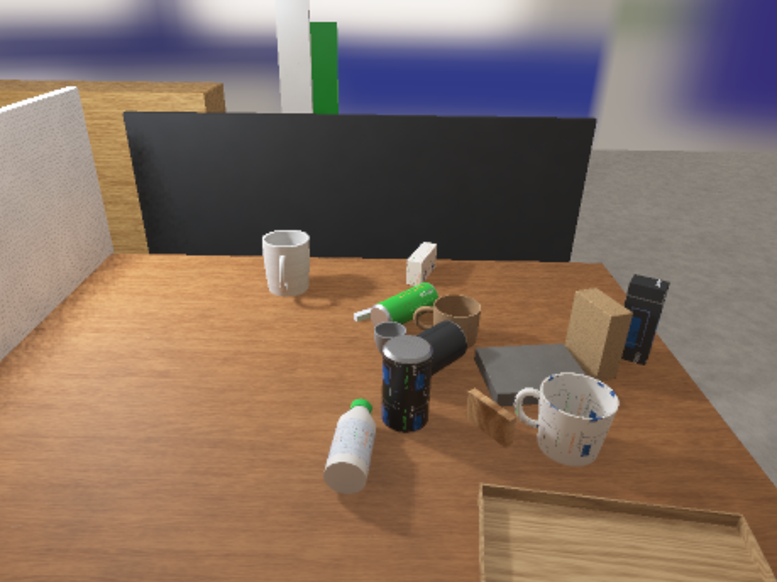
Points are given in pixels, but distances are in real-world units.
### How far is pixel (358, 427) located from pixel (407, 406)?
7.8 cm.

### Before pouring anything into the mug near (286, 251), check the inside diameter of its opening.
8.1 cm.

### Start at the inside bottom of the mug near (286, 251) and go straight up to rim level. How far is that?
10.5 cm.

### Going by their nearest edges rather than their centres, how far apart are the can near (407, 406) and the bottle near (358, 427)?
1.4 cm.

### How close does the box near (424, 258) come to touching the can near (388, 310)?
7.0 cm.

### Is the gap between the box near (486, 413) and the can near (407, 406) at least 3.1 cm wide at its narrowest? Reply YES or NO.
YES.

